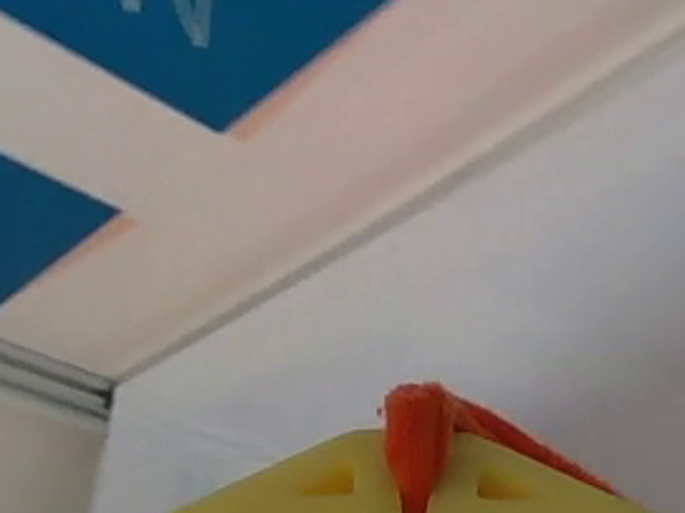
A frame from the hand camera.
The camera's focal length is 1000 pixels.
(1) Does the spot at 473,216 appear deeper in the image than the orange-red cloth at pixel 418,430?
A. Yes
B. No
Solution: A
(2) Does the spot at 193,413 appear deeper in the image than the spot at 299,180?
A. No
B. Yes
Solution: B
(3) Does the spot at 198,286 appear deeper in the image than the spot at 635,26?
A. No
B. Yes
Solution: B
(4) What depth would a depth sensor at the camera report for the spot at 211,367?
A. 827 mm
B. 515 mm
Solution: A
(5) Please tell me the depth of the spot at 147,494 as seen from the camera.
A. 5834 mm
B. 825 mm
C. 1584 mm
D. 3040 mm
Solution: B
(6) Estimate the real-world distance between the spot at 198,286 and the orange-red cloth at pixel 418,430.
A. 184 mm
B. 375 mm
C. 1558 mm
D. 764 mm
Solution: D
(7) Estimate, in the real 3D scene, the distance from the spot at 193,413 to the spot at 147,494.
A. 72 mm
B. 353 mm
C. 208 mm
D. 122 mm
Solution: A
(8) Estimate the true distance between the spot at 635,26 and the spot at 473,216.
A. 103 mm
B. 44 mm
C. 158 mm
D. 67 mm
Solution: C
